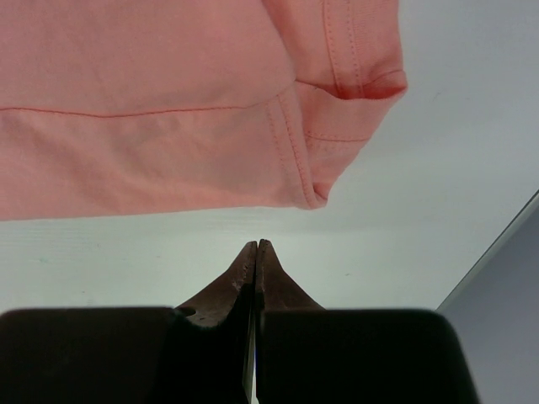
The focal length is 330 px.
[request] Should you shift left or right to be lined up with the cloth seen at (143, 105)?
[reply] In the photo, the cloth seen at (143, 105) is found to the left of the gripper.
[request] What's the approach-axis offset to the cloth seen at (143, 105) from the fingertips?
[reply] The approach depth from the fingertips to the cloth seen at (143, 105) is about 2.3 cm.
